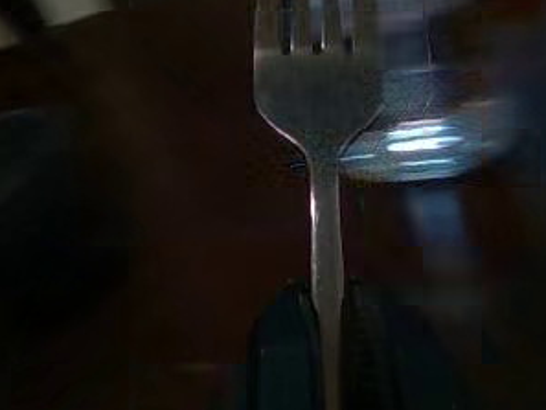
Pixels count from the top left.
- In this image, is point (370, 330) over 7 inches away from the camera? Answer yes or no.
- No
- depth of point (350, 322)
Use inches. Reply in plain English.
- The estimated depth of point (350, 322) from the camera is 3.8 inches.
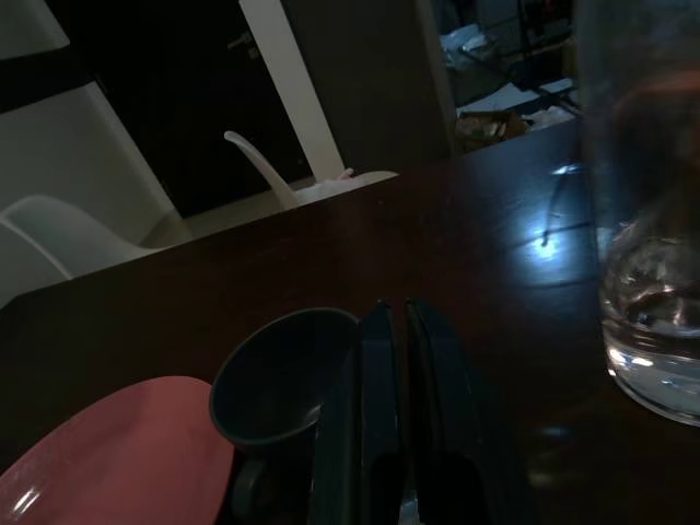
- In this image, is point (230, 237) over 18 inches away from the camera? Answer yes or no.
- Yes
- depth of point (576, 296)
Use inches. Reply in plain English.
- The estimated depth of point (576, 296) from the camera is 11.0 inches.
